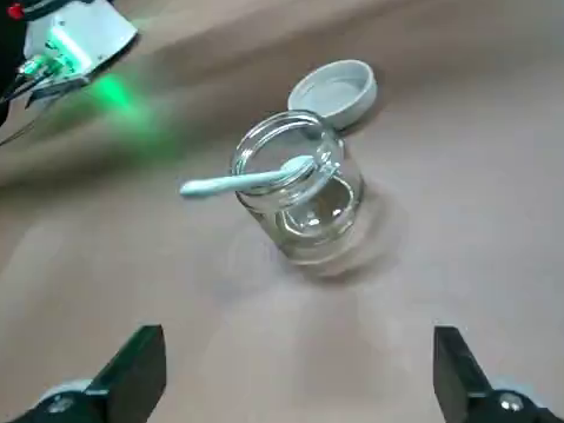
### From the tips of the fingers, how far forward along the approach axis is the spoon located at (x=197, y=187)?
10.6 centimeters

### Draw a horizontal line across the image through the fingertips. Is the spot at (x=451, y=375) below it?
yes

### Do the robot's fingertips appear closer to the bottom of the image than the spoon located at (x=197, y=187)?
yes

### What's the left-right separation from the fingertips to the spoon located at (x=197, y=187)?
left 6.6 centimeters

